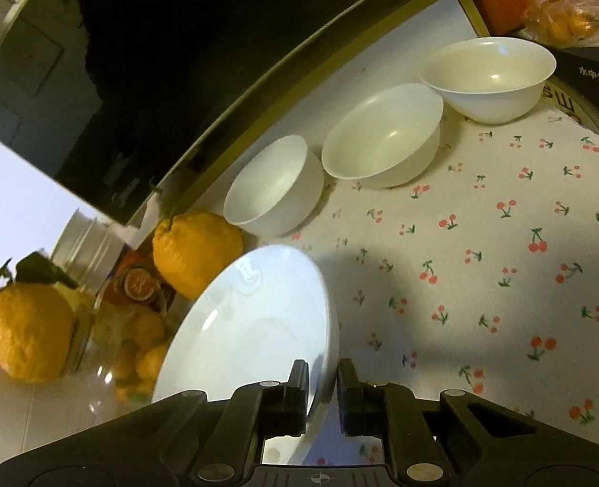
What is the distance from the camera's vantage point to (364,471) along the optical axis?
0.053 m

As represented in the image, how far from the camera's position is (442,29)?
0.321 metres

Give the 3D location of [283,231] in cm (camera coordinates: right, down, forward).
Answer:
(-1.5, -1.1, 33.0)

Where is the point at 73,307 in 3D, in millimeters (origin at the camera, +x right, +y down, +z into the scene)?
(-217, 55, 288)

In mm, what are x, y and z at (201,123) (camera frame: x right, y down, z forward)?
(-90, -111, 306)

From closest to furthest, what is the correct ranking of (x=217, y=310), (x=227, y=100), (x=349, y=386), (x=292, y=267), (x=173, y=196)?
(x=349, y=386) < (x=292, y=267) < (x=217, y=310) < (x=227, y=100) < (x=173, y=196)

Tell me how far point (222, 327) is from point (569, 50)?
52.0 centimetres

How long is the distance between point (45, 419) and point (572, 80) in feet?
2.562

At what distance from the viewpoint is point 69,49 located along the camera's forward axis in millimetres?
229

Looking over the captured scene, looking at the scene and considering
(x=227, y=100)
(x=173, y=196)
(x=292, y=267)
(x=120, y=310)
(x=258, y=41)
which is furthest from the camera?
(x=173, y=196)

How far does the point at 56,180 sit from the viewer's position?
11.59 inches

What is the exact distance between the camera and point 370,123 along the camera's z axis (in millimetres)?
308

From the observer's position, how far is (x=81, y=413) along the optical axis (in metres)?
0.313

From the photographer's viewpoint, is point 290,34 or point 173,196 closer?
point 290,34

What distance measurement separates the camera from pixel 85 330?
0.284 metres

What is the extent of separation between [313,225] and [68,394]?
32.8 centimetres

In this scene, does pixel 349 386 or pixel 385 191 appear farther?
pixel 385 191

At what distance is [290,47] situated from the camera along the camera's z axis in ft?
0.919

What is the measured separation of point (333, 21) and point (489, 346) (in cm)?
28.0

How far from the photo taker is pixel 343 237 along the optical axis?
0.958ft

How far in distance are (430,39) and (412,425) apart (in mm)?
390

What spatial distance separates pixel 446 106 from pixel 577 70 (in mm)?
260

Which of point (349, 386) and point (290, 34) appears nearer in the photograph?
point (349, 386)
